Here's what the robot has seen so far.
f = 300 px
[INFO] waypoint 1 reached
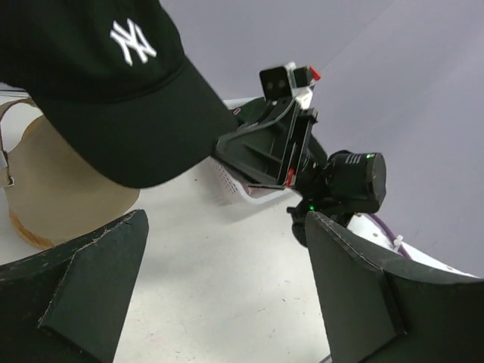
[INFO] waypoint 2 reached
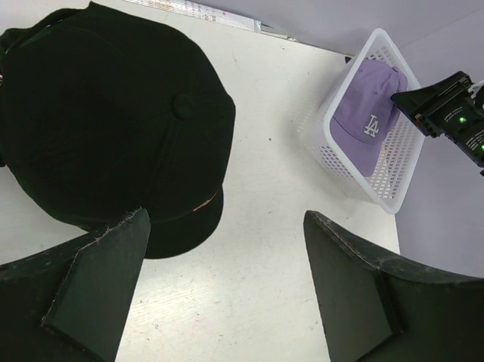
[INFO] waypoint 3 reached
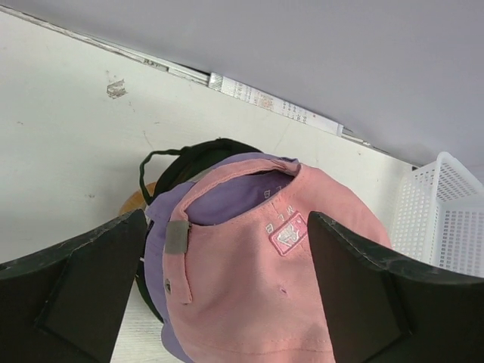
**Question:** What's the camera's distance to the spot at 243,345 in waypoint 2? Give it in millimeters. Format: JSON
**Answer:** {"answer_mm": 501}

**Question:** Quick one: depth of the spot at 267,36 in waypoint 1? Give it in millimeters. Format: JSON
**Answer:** {"answer_mm": 710}

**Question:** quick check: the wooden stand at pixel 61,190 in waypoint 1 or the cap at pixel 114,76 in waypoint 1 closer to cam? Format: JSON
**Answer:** {"answer": "cap"}

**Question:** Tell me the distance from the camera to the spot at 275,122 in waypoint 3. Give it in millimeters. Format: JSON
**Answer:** {"answer_mm": 552}

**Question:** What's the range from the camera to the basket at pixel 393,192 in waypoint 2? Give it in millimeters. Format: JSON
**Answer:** {"answer_mm": 647}

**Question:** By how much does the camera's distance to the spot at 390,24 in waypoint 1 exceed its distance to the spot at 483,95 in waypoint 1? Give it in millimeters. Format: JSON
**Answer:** {"answer_mm": 127}

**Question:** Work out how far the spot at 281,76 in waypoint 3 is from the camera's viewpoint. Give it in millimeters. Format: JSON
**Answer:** {"answer_mm": 502}

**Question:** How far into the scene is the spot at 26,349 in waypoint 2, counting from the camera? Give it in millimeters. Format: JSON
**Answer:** {"answer_mm": 68}

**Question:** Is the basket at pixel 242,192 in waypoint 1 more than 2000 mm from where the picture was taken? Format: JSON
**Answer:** {"answer": false}

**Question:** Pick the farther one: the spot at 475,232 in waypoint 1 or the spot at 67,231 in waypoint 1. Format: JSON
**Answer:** {"answer": "spot at 475,232 in waypoint 1"}

